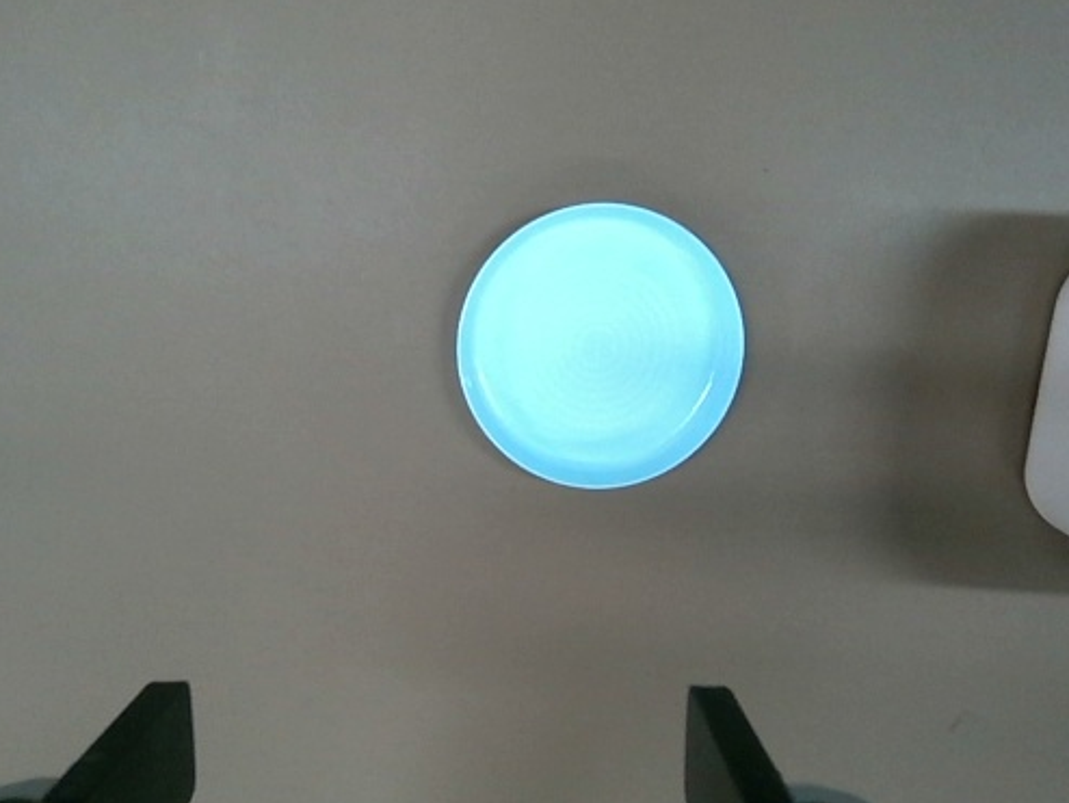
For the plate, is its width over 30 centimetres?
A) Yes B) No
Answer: B
